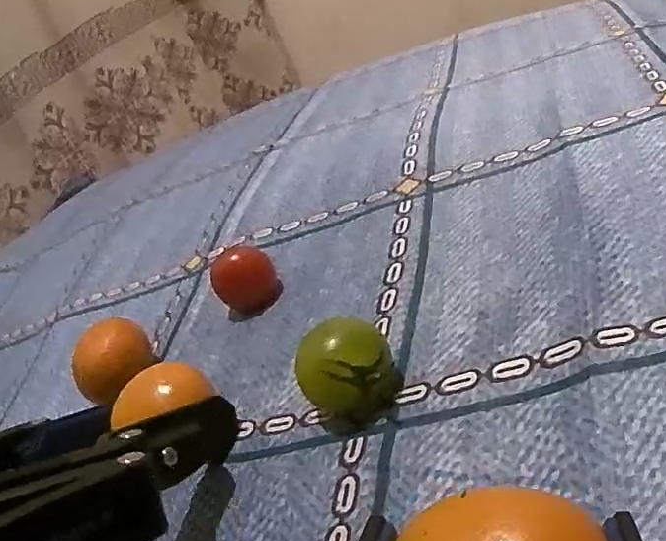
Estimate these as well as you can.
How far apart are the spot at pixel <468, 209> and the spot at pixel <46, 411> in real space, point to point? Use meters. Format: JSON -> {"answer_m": 0.232}
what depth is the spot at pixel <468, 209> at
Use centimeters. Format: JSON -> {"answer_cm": 24.6}
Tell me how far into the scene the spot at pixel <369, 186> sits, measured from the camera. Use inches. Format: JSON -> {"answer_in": 11.9}
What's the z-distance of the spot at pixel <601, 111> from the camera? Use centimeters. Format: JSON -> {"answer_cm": 25.8}
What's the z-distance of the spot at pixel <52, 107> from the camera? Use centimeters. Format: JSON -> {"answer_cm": 72.0}
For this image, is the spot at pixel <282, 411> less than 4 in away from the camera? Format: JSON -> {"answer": false}
